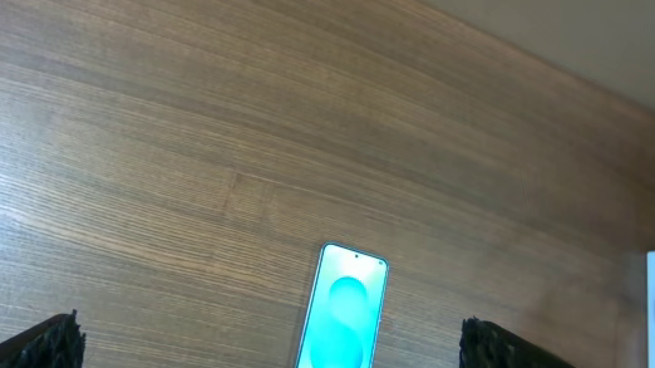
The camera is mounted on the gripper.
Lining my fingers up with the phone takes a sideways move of 2.4 inches right.
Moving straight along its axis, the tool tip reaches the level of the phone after 8.6 inches.
